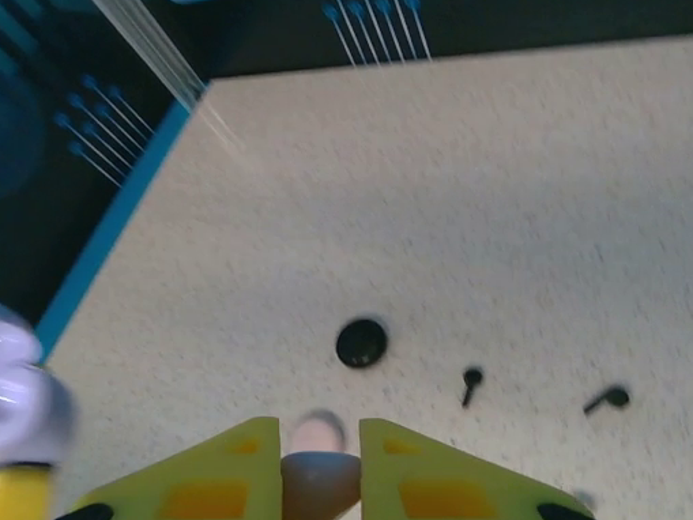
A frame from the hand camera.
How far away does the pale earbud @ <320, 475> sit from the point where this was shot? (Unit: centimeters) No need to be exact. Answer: 9 centimetres.
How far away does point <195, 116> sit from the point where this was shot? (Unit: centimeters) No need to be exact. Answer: 83 centimetres.
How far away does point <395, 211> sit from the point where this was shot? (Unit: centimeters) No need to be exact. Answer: 58 centimetres.
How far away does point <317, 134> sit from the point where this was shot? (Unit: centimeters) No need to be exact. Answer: 69 centimetres.
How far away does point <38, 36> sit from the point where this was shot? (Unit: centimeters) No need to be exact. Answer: 68 centimetres.
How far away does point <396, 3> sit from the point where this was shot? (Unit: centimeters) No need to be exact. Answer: 63 centimetres.
